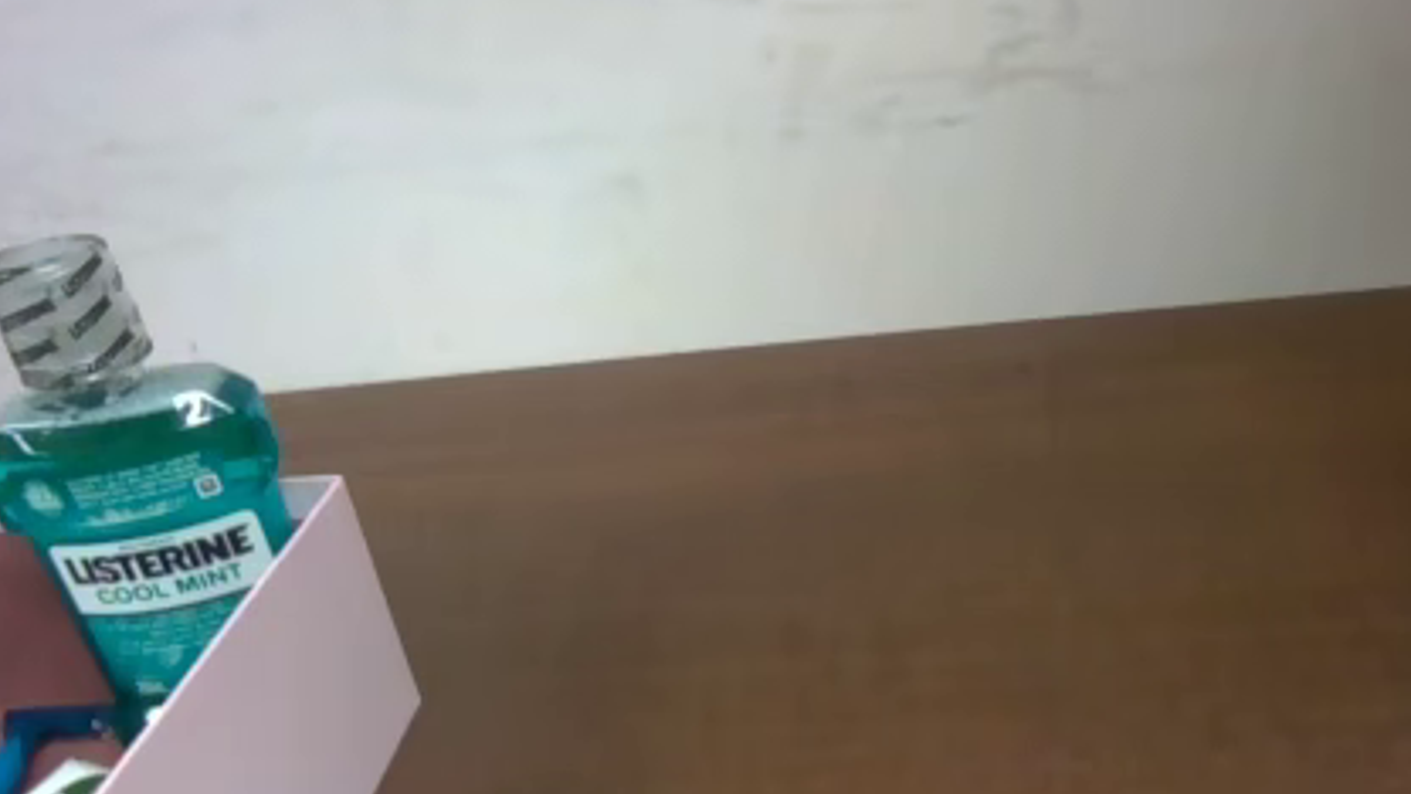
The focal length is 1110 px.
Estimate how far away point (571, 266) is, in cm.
60.8
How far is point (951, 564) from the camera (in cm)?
42.3
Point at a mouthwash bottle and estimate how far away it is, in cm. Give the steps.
Pixel: (123, 459)
Edge pixels: (7, 528), (256, 389)
Apparent size = √((256 - 7)² + (528 - 389)²) = 285 px
Real size ≈ 7.9 cm
Depth = focal length · real size / apparent size = 1110 · 7.9 / 285 = 30.8 cm
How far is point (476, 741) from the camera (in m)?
0.367
